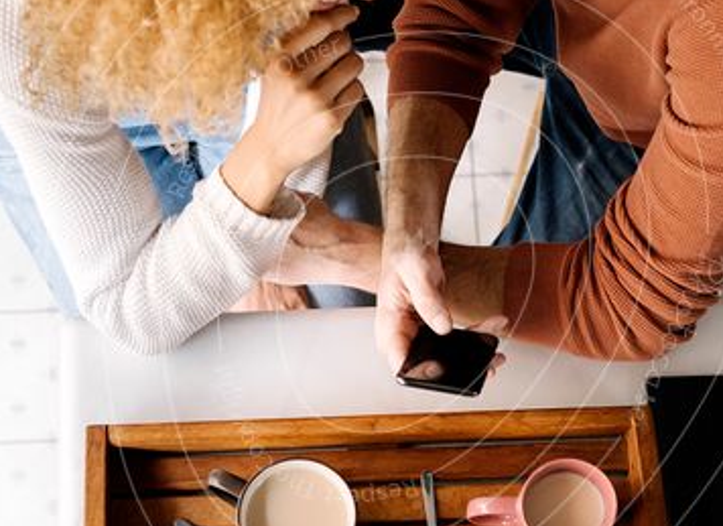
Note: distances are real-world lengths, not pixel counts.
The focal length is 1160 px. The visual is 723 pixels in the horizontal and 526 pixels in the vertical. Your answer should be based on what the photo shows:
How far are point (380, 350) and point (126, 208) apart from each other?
196 mm

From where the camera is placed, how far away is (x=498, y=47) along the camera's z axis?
89 cm

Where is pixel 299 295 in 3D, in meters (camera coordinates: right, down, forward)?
(-0.05, 0.03, 0.98)

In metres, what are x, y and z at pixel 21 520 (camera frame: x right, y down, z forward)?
(-0.39, 0.30, 1.33)

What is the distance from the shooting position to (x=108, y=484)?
2.40ft

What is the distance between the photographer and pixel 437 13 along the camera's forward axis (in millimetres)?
870

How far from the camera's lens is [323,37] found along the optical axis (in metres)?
0.67

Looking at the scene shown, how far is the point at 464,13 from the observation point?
871 mm

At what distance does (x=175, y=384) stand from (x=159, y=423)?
0.04m

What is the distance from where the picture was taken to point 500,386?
770mm

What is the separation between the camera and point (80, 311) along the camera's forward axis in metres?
0.83

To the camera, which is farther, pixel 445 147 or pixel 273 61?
pixel 445 147

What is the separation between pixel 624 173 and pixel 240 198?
0.39m

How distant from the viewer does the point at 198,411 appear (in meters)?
0.77

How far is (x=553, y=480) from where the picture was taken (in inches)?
28.4

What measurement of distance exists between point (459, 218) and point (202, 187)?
0.69 meters

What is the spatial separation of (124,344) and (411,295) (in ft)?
0.63

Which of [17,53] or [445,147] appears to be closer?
[17,53]

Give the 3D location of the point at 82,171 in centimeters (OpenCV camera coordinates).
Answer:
(-18, -6, 77)

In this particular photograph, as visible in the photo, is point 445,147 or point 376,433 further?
point 445,147

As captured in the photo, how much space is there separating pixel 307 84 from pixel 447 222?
0.74 m
